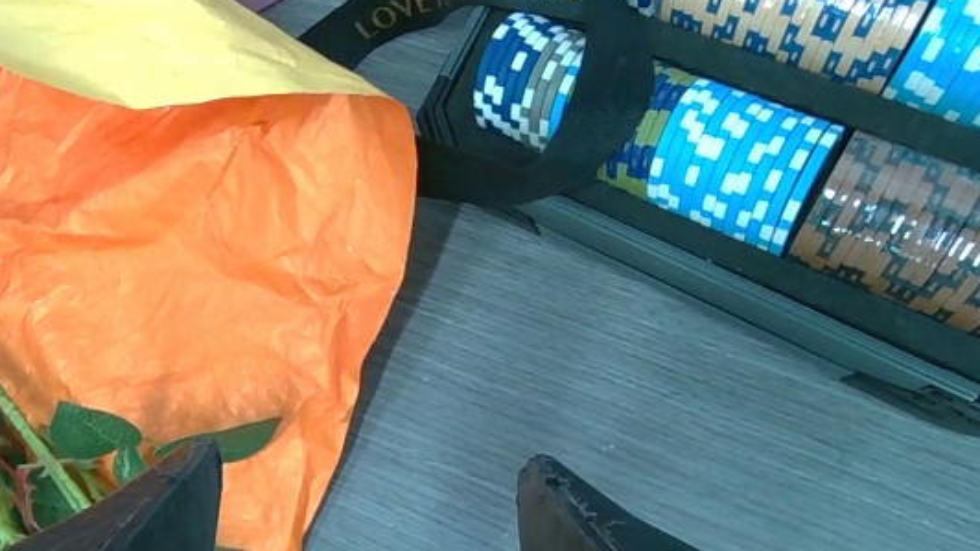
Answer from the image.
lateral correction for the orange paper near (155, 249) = left
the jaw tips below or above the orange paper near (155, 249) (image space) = below
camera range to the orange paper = 34 centimeters
